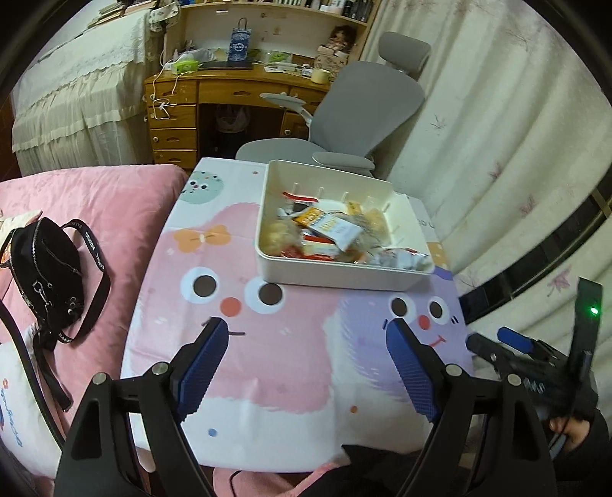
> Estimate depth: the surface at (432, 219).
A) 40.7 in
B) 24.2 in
B
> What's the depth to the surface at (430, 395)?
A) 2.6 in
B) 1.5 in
A
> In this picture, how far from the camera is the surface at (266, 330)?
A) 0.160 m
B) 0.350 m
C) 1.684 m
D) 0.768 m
B
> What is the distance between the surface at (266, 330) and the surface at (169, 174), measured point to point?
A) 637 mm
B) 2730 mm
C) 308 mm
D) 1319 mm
A
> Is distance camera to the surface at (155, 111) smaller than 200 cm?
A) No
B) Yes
B
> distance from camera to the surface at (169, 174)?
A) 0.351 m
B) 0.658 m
B
